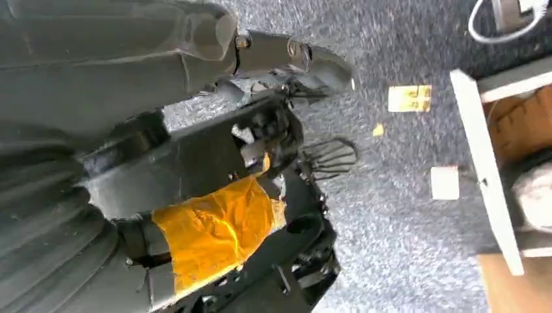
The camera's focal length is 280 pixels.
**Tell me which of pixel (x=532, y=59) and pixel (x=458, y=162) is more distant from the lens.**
Pixel (x=458, y=162)

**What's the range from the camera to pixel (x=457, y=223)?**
65.5 cm

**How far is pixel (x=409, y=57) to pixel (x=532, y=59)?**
19.7 cm

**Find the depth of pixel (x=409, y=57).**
54.6 cm

